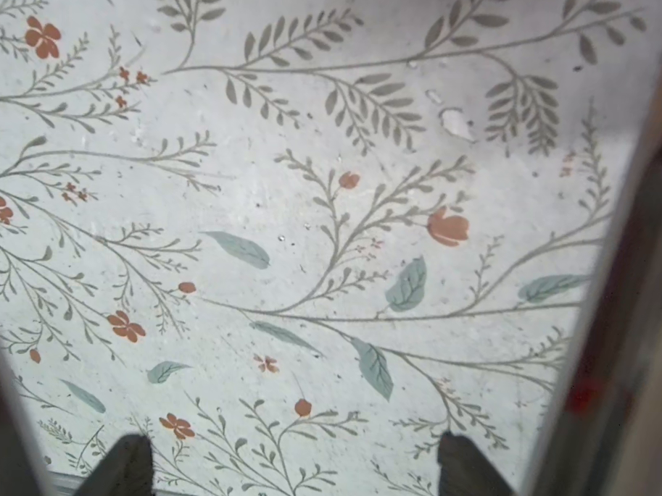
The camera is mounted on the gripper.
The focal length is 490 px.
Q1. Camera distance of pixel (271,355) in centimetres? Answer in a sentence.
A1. The range from the camera to pixel (271,355) is 20.6 centimeters.

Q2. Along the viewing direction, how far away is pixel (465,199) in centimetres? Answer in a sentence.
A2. The distance between the lens and pixel (465,199) is 14.4 centimeters.

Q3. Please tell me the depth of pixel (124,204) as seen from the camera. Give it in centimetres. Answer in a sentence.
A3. Measured from the camera, pixel (124,204) is 18.1 centimeters away.

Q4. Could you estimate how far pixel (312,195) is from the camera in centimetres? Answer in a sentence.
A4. Pixel (312,195) appears at a camera distance of 15.7 centimeters.

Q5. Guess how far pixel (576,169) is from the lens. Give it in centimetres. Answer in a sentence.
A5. Seen from the camera, pixel (576,169) lies at a depth of 13.1 centimeters.

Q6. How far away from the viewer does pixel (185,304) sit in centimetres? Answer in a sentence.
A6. Relative to the camera, pixel (185,304) sits at a depth of 20.3 centimeters.

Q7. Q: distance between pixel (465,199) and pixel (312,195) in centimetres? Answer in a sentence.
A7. Between pixel (465,199) and pixel (312,195), the distance is 4.7 centimeters.

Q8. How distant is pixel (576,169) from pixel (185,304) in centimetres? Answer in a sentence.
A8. distance from pixel (185,304) to pixel (576,169) is roughly 15.0 centimeters

